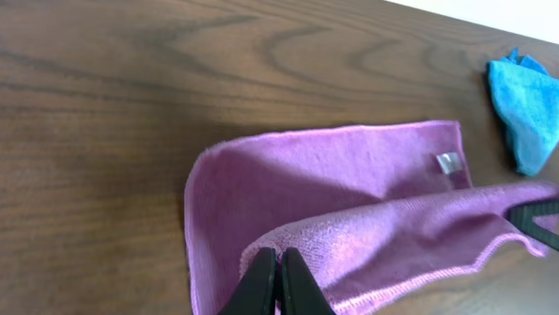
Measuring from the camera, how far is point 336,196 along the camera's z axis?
24.9 centimetres

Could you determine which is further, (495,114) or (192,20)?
(495,114)

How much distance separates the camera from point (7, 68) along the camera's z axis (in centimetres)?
17.4

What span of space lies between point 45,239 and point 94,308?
44 millimetres

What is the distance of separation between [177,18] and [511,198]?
0.30 metres

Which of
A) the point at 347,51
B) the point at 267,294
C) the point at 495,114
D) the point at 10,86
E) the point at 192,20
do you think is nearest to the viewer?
the point at 267,294

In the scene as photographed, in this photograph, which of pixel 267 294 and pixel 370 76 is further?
pixel 370 76

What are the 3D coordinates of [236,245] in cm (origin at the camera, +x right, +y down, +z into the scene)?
(-2.8, 5.7, 19.8)

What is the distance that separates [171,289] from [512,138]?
0.45 metres

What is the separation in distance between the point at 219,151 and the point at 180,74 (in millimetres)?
66

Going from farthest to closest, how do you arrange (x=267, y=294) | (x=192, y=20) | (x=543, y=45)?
(x=543, y=45) → (x=192, y=20) → (x=267, y=294)

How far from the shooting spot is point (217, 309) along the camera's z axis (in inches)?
7.11

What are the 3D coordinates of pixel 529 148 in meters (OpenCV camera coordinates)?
(0.333, -0.013, 0.406)

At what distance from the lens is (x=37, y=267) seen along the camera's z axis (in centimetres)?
15.1

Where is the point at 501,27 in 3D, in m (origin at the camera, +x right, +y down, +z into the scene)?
(0.412, -0.241, 0.563)

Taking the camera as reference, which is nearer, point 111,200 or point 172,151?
point 111,200

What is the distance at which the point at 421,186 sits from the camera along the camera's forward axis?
299 millimetres

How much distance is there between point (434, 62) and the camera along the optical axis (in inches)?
15.96

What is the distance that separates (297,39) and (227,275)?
0.729ft

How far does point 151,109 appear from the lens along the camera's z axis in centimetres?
20.6

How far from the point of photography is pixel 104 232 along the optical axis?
0.17 meters

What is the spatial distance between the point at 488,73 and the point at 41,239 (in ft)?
1.80

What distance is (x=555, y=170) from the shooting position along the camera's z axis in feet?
1.51
